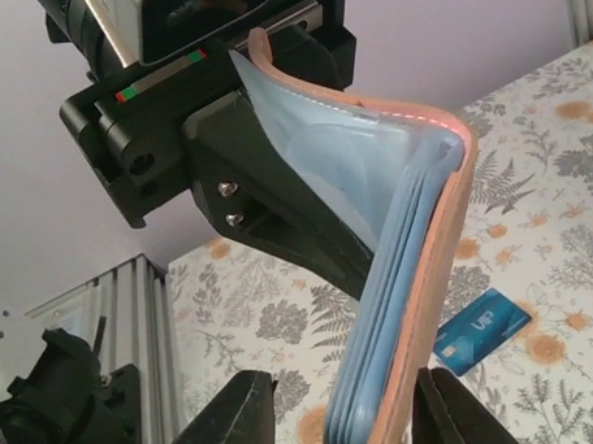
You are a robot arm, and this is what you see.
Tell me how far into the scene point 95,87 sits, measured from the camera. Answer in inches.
6.5 inches, roughly.
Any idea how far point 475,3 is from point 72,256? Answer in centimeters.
roughly 65.5 centimeters
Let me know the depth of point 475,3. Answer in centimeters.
Estimated at 73.5 centimeters.
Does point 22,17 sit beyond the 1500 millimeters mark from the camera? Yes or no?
no
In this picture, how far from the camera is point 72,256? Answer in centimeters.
About 79.5 centimeters from the camera.
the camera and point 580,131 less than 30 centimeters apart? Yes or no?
no
